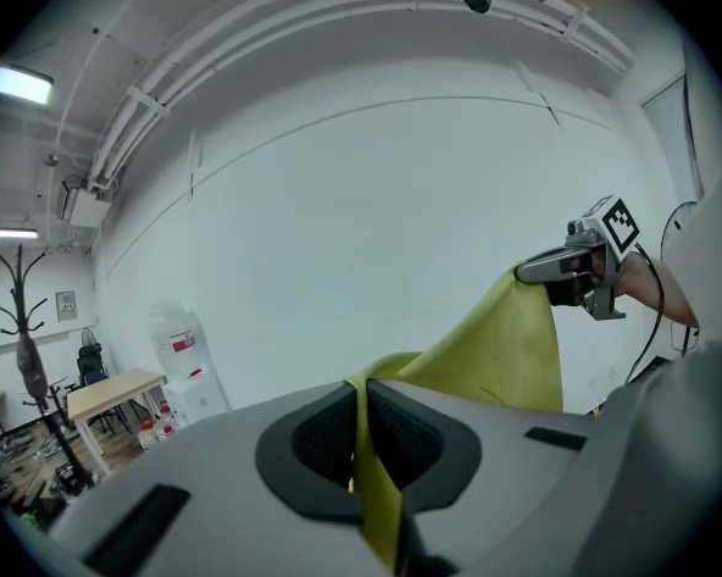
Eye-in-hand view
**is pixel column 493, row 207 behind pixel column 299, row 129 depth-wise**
No.

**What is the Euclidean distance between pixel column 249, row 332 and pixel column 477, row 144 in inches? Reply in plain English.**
Straight-line distance, pixel column 249, row 332 to pixel column 477, row 144: 60.3 inches.

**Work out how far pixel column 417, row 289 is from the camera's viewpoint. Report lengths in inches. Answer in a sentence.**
From the lens, pixel column 417, row 289 is about 30.1 inches away.

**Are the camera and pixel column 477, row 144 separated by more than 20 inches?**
Yes.

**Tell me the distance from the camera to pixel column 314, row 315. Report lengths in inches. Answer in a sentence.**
The photo places pixel column 314, row 315 at a depth of 33.1 inches.

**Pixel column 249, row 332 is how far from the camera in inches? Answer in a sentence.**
Looking through the camera, pixel column 249, row 332 is about 35.6 inches away.

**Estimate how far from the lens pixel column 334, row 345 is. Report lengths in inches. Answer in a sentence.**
The photo places pixel column 334, row 345 at a depth of 32.8 inches.

